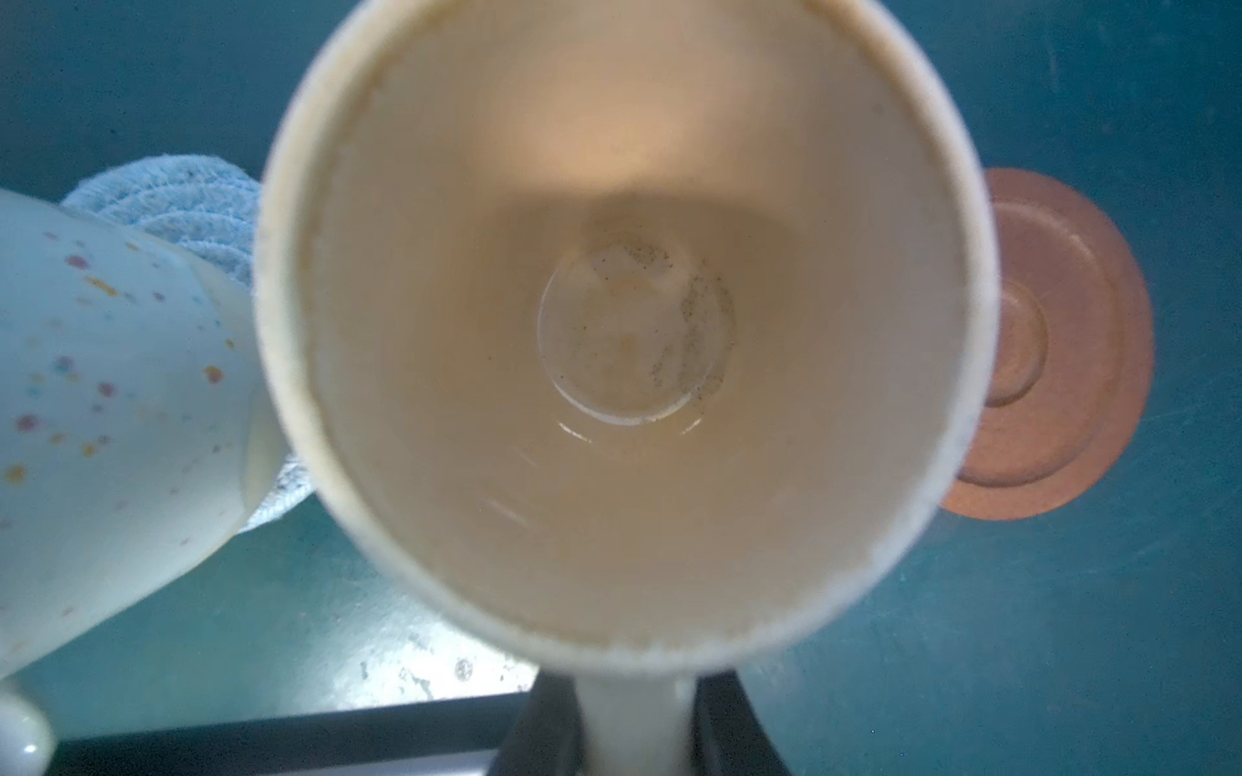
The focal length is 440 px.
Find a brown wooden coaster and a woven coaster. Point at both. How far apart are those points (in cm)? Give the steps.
Brown wooden coaster: pixel (1069, 349), depth ≈ 14.7 cm
Woven coaster: pixel (169, 194), depth ≈ 12.9 cm
Gap across the image ≈ 28.8 cm
Depth gap = 14.7 − 12.9 = 1.8 cm
Distance = √(gap across the image² + depth gap²) = √(28.8² + 1.8²) = 28.9 cm
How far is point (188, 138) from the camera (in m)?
0.14
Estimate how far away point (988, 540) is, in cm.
15.5
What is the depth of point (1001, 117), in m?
0.15
